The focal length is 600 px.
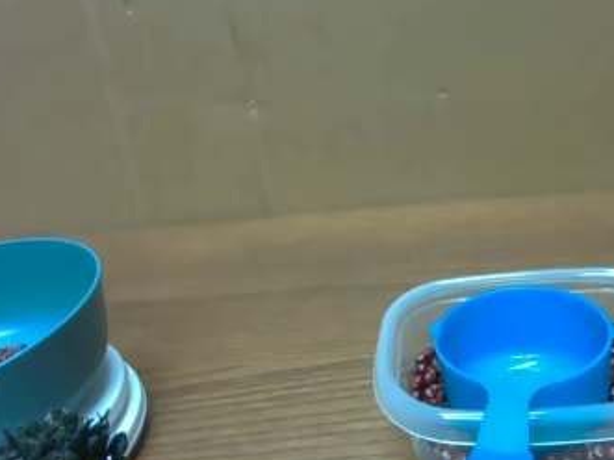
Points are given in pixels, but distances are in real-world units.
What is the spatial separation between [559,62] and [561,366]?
34.3 cm

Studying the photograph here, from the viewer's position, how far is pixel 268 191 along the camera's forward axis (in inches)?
25.95

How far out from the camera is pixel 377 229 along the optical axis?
1.935 ft

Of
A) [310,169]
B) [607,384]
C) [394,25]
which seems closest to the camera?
[607,384]

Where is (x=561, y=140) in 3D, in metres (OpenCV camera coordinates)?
(0.256, -0.091, 0.574)

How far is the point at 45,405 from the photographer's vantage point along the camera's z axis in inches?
12.75

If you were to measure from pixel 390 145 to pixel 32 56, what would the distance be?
0.367m

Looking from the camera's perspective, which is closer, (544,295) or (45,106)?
(544,295)

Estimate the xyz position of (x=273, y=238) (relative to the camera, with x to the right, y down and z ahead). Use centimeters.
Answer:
(-3.0, 0.8, 61.2)

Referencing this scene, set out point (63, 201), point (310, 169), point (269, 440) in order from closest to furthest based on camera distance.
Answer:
point (269, 440) < point (310, 169) < point (63, 201)

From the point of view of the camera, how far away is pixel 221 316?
49.3 cm

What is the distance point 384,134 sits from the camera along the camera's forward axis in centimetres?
60.7

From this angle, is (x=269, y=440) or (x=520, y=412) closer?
(x=520, y=412)

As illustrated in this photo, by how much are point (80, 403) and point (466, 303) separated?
0.218 m

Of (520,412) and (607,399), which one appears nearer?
(520,412)

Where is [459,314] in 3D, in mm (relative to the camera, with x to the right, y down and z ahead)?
(83, 46, 318)

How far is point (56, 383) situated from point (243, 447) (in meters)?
0.106

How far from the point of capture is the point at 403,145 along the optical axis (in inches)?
23.92

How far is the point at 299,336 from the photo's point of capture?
448 millimetres

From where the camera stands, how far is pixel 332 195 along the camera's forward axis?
647mm

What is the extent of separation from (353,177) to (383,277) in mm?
161

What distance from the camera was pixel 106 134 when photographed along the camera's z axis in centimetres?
66.5

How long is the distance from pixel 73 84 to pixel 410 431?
0.533 m
